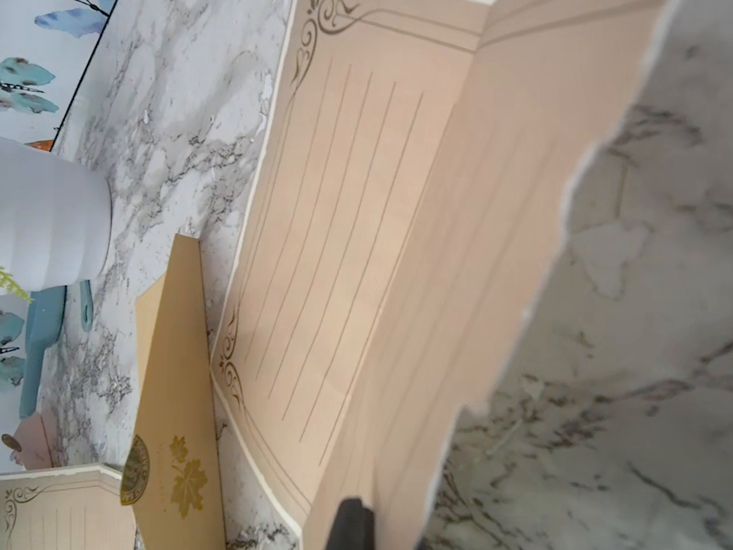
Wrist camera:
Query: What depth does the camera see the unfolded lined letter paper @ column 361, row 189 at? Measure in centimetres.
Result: 16.0
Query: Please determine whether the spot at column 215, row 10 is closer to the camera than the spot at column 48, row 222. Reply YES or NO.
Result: YES.
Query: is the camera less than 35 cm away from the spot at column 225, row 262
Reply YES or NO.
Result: YES.
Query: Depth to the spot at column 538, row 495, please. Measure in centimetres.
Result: 11.4
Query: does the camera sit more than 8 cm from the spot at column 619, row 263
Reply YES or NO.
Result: YES.
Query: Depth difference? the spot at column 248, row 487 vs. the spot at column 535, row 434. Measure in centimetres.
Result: 9.8
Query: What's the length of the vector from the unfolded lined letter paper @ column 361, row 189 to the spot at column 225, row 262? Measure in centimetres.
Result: 10.7
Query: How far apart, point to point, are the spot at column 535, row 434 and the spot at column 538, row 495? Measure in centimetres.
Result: 1.3
